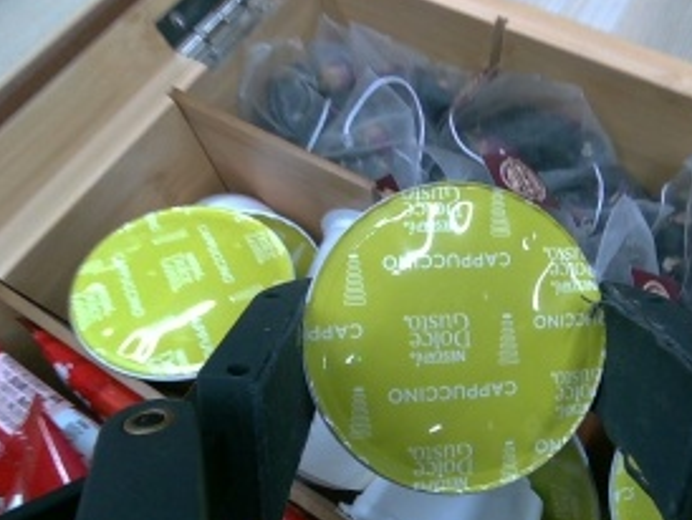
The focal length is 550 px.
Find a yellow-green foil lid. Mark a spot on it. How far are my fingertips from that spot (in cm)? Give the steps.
Where the fingertips would meet: at (456, 332), depth ≈ 11.4 cm
Yellow-green foil lid: at (455, 336), depth ≈ 8.2 cm
Forward = object depth - fingertip depth = 8.2 - 11.4 = -3.2 cm
Right of the fingertips ≈ -0.3 cm
Down from the fingertips ≈ -0.1 cm
Straight-line distance = sqrt(forward^2 + right^2 + down^2) = sqrt((-3.2)^2 + (-0.3)^2 + (-0.1)^2) = 3.2 cm
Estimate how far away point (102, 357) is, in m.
0.12
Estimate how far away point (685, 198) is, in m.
0.16
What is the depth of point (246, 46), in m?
0.17
